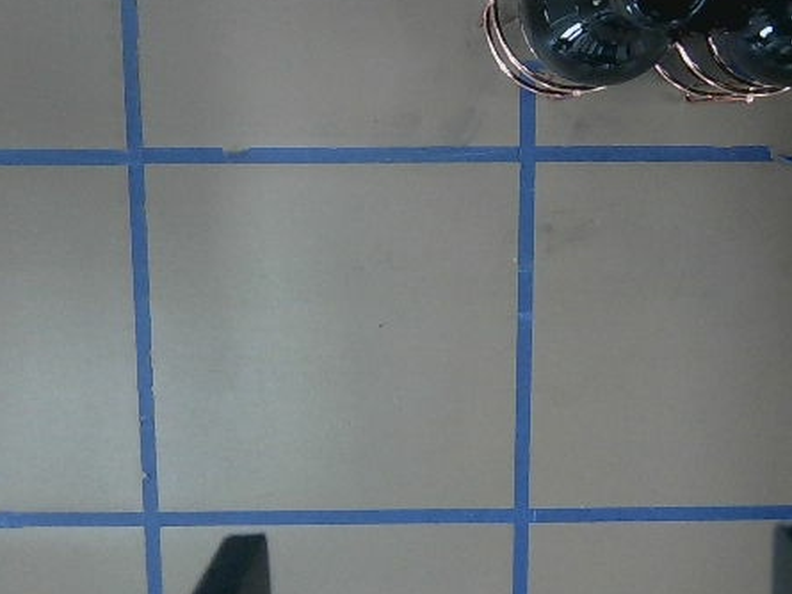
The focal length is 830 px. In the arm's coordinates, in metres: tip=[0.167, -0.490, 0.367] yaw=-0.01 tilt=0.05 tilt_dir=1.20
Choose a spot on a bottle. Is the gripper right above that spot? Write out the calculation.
Bottle: pixel (579, 16)
Spot straight below the gripper: (465, 295)
Gap right in the image ≈ 0.045 m
Gap up in the image ≈ 0.137 m
Image right, in the arm's axes = (cos(yaw), sin(yaw)) = (cos(-0.01), sin(-0.01)) = (1.000, -0.010)
Image up, in the arm's axes = (-sin(yaw), cos(yaw)) = (0.010, 1.000)
Move = gap right × image right + gap up × image up = 0.045 × (1.000, -0.010) + 0.137 × (0.010, 1.000) = (0.046, 0.137) m
Goal = tip + move = (0.167, -0.490) + (0.046, 0.137) = (0.213, -0.353) m
Length of the move = √(0.046² + 0.137²) = 0.145 m
Lined up (within 0.02 m)? 0.145 ≥ 0.02, so no
